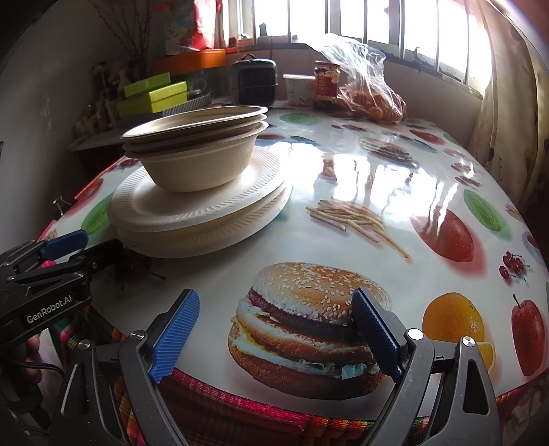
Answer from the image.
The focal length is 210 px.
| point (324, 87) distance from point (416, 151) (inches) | 11 |
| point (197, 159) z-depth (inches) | 5 |
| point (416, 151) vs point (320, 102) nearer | point (416, 151) |
